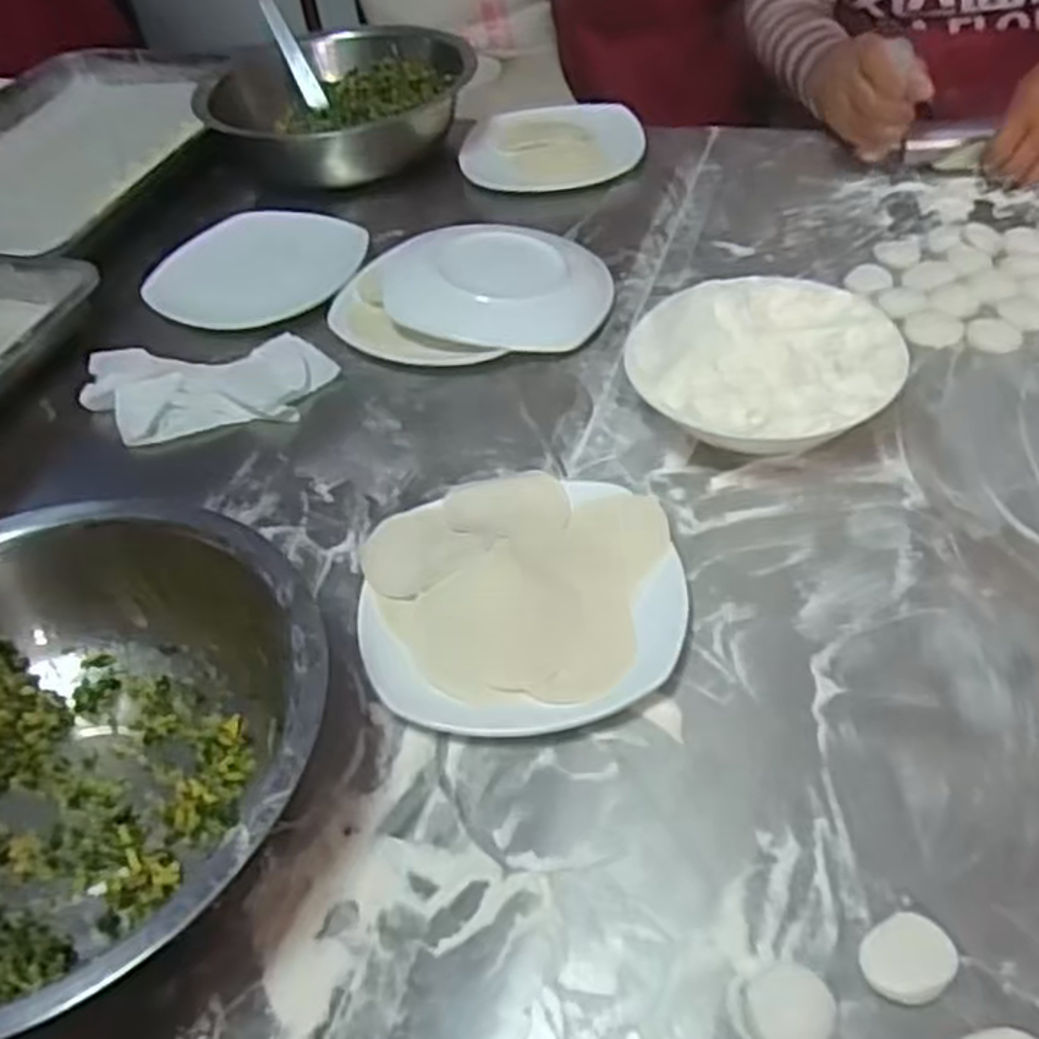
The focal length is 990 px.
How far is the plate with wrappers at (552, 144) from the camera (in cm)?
100.3
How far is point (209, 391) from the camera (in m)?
0.75
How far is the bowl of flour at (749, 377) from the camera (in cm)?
64.6
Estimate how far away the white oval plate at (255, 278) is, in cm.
86.9
